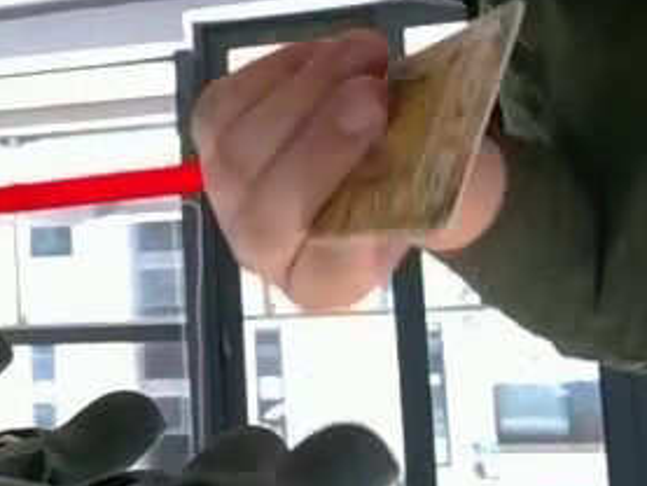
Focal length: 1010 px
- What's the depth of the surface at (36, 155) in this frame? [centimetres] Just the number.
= 380.1
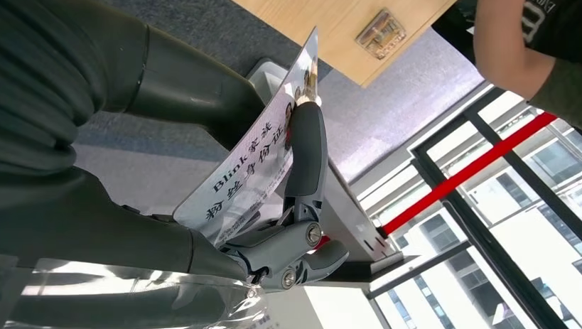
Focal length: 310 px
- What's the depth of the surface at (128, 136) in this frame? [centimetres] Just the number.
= 145.4
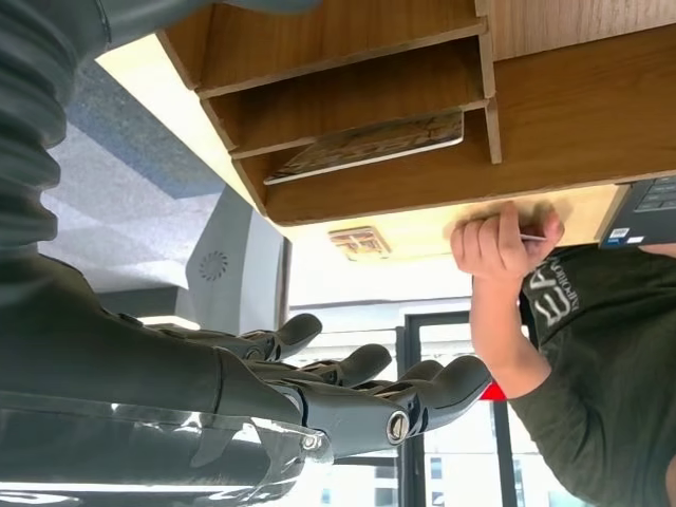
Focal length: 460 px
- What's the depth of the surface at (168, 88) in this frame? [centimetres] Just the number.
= 32.2
